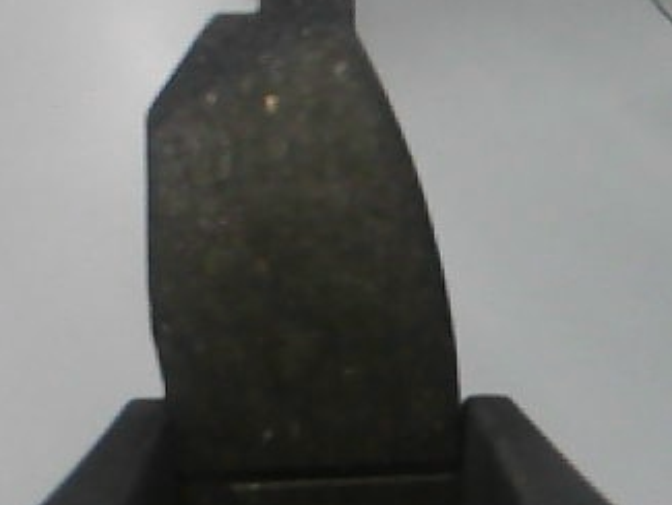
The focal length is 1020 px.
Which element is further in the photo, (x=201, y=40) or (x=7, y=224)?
(x=7, y=224)

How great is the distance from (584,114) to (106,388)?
1085 millimetres

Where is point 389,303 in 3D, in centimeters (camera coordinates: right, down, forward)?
(0.6, 0.6, 11.5)

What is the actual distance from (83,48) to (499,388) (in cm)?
114.1

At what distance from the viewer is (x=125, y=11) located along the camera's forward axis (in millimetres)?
2194

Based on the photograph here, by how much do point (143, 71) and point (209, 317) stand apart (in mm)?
1971

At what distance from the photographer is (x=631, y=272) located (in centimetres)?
165.0

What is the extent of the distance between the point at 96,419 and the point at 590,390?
687mm

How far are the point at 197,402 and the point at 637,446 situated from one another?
1.364 m

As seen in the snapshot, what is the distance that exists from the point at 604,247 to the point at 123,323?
31.08 inches

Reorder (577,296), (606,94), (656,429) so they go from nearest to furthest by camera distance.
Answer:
(656,429) < (577,296) < (606,94)

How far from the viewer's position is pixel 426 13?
2.263 m

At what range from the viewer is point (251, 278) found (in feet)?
0.375

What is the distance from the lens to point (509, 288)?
161.1 cm

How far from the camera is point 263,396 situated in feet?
0.375

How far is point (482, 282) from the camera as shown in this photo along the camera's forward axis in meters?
1.622

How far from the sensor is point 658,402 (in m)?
1.445

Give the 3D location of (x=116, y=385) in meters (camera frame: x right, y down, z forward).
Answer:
(-0.303, 0.185, 1.416)

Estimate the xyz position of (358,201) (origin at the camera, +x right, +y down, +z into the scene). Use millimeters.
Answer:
(3, -6, 116)

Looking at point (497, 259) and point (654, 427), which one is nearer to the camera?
point (654, 427)

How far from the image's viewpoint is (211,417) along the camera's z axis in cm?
11.4

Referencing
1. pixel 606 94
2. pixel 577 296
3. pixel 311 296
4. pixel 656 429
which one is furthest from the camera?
pixel 606 94

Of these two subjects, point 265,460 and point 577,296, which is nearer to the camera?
point 265,460
